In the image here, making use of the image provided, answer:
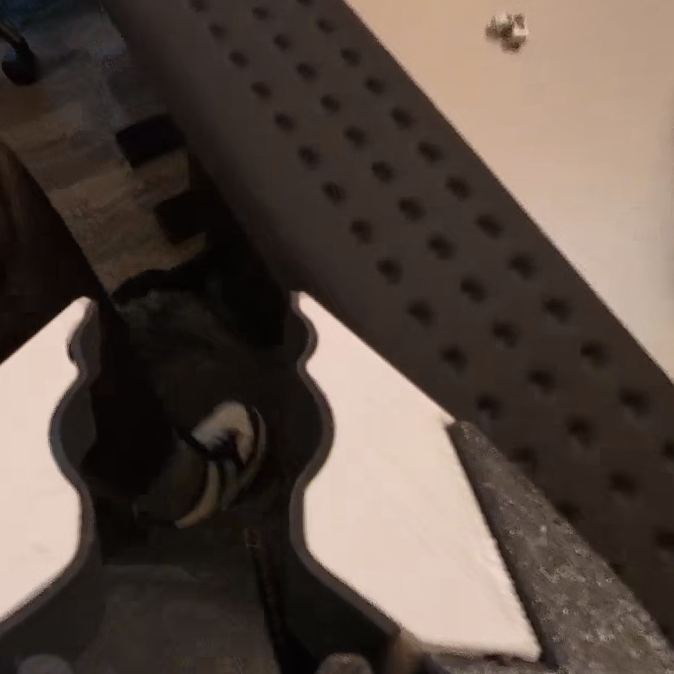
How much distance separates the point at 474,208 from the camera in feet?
0.863

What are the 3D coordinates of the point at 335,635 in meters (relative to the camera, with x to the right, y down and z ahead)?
(-0.001, 0.036, 0.071)

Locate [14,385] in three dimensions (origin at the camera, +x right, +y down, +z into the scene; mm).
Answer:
(-57, 8, 90)

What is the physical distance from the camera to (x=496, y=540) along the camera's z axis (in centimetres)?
7.9

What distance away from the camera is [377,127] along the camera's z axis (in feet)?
0.884

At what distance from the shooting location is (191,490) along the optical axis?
0.590m

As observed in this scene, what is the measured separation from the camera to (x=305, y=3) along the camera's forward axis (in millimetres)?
293

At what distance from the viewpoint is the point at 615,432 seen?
0.233m

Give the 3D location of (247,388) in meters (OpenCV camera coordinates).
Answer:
(-0.160, 0.084, 0.931)

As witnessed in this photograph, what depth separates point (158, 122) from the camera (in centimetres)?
107.0

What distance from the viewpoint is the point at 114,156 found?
1.054 meters

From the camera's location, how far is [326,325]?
120 millimetres
